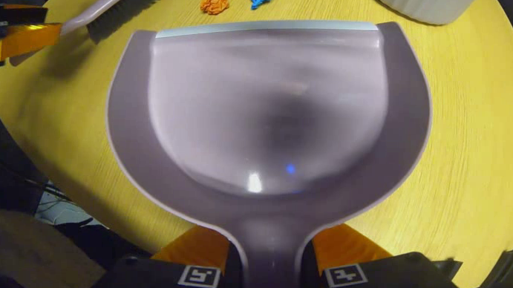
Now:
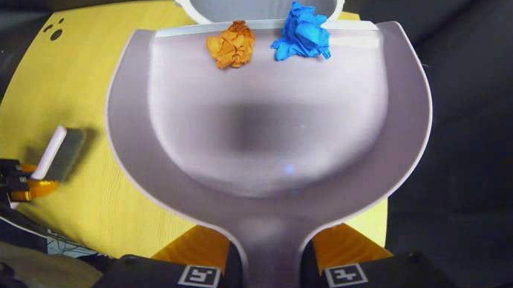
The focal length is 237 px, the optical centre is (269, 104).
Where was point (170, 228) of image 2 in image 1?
hidden
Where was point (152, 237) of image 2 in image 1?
hidden
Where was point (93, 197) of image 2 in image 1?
hidden
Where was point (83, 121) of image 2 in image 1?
hidden
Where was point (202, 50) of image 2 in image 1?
moved
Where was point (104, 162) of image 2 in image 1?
hidden
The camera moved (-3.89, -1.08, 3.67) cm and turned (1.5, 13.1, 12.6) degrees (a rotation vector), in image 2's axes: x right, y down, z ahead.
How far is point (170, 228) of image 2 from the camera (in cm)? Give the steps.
Same point in image 1: hidden, so can't triangulate
Depth ≈ 31.6 cm
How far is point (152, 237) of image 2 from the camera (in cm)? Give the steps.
Same point in image 1: hidden, so can't triangulate
Depth ≈ 30.3 cm
